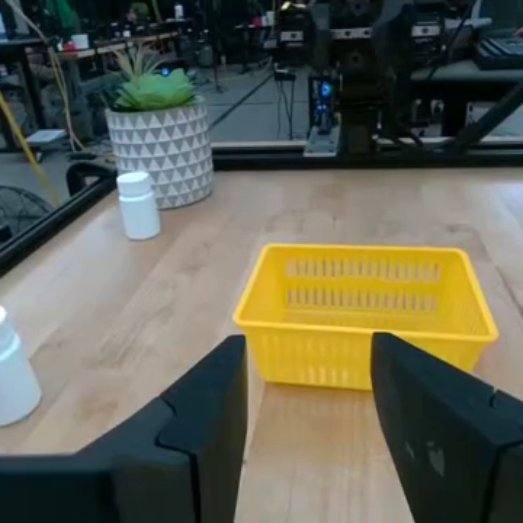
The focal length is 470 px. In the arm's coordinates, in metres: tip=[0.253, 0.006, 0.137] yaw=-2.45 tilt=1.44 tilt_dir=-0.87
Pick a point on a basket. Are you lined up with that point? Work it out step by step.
Basket: at (366, 314)
Spot straight below the gripper: below the image
Offset right in the image ≈ 0.064 m
Offset up in the image ≈ 0.223 m
Image right, in the arm's axes = (cos(yaw), sin(yaw)) = (cos(-2.45), sin(-2.45)) = (-0.770, -0.638)
Image up, in the arm's axes = (-sin(yaw), cos(yaw)) = (0.638, -0.770)
Move = offset right · image right + offset up · image up = 0.064 · (-0.770, -0.638) + 0.223 · (0.638, -0.770) = (0.093, -0.213) m
Goal = tip + move = (0.253, 0.006) + (0.093, -0.213) = (0.346, -0.207) m
Length of the move = √(0.093² + (-0.213)²) = 0.232 m
Lined up (within 0.02 m)? 0.232 ≥ 0.02, so no
